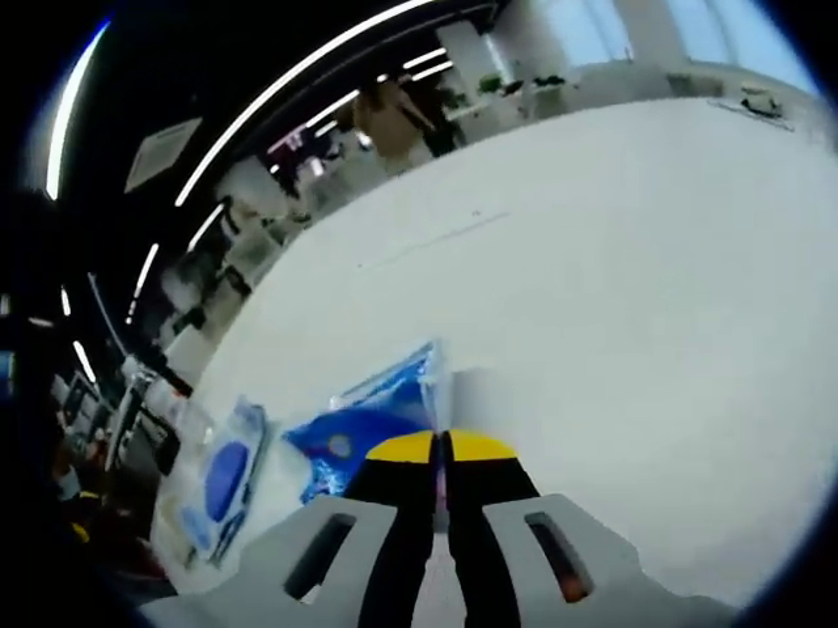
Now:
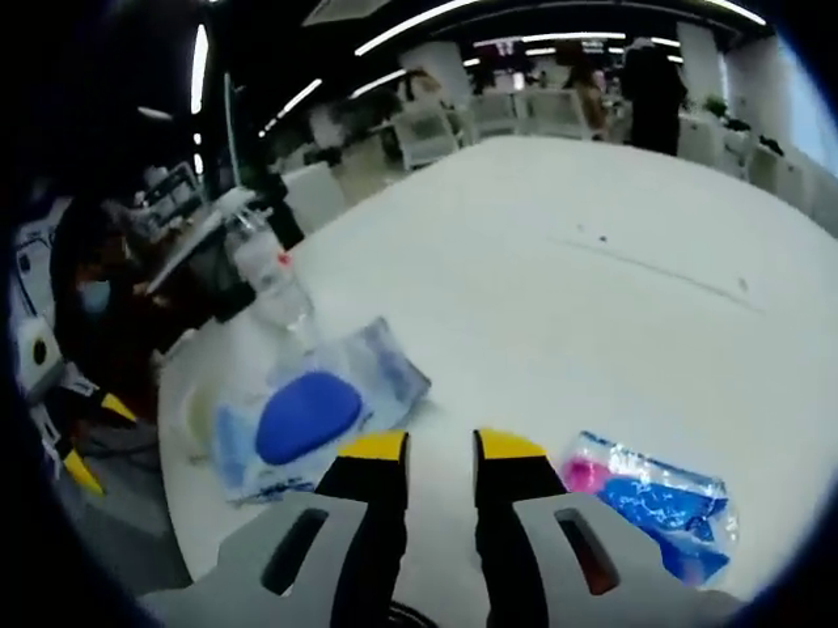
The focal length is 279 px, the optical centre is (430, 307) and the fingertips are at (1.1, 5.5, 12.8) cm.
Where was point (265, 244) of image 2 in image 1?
[162, 385]
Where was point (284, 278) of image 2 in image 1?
[183, 404]
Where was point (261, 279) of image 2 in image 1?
[169, 411]
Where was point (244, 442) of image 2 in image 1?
[201, 519]
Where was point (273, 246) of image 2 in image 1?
[168, 386]
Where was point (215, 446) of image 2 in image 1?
[188, 533]
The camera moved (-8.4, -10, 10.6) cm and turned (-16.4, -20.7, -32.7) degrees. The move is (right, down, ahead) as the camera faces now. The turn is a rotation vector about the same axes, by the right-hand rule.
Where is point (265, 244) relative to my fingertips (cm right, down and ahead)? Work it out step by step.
In image 1: (162, 385)
Lens distortion: too large to triangulate
Depth: about 23.8 cm
Right of the camera: about -16.5 cm
Down from the camera: about -6.4 cm
From the fingertips = (right, down, depth) - fingertips = (-16.5, -6.4, 23.8) - (1.1, 5.5, 12.8) = (-17.6, -11.9, 11.0) cm
Would closing now pinch that exact spot? no
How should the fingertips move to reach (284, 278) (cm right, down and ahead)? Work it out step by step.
In image 1: (183, 404)
Lens distortion: too large to triangulate
Depth: about 26.5 cm
Right of the camera: about -15.4 cm
Down from the camera: about -3.1 cm
From the fingertips = (right, down, depth) - fingertips = (-15.4, -3.1, 26.5) - (1.1, 5.5, 12.8) = (-16.5, -8.6, 13.7) cm
Would closing now pinch that exact spot? no
